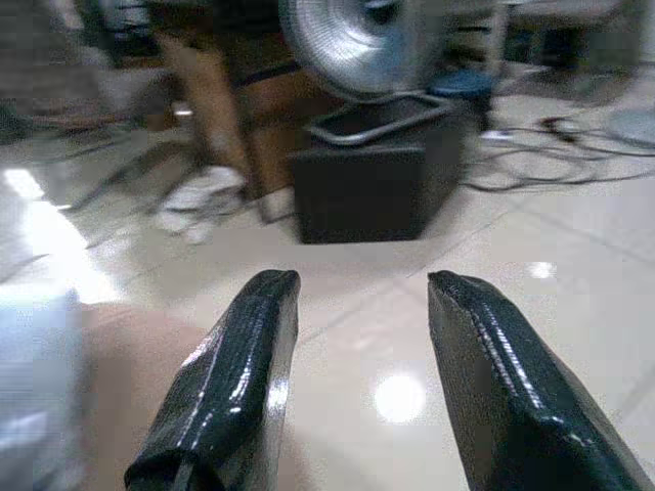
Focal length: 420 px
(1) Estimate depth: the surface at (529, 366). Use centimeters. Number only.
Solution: 6.1
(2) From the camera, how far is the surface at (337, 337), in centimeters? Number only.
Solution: 96.5
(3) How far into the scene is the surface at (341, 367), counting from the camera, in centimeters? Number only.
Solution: 91.1
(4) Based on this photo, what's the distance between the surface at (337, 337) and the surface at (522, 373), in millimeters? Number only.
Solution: 925
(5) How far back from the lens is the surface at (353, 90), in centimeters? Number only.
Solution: 103.6
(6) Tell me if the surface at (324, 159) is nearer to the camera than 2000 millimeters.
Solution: Yes
